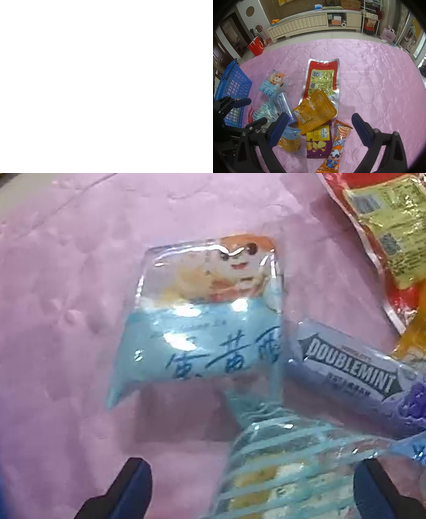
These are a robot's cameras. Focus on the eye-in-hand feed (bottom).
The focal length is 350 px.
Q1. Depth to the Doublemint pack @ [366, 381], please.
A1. It's roughly 13.8 centimetres from the lens.

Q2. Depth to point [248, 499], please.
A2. It's roughly 11.7 centimetres from the lens.

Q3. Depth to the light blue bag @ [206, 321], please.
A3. It's roughly 14.6 centimetres from the lens.

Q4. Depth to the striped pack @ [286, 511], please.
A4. It's roughly 11.1 centimetres from the lens.

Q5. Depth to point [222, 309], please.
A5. It's roughly 14.6 centimetres from the lens.

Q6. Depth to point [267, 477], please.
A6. It's roughly 11.8 centimetres from the lens.

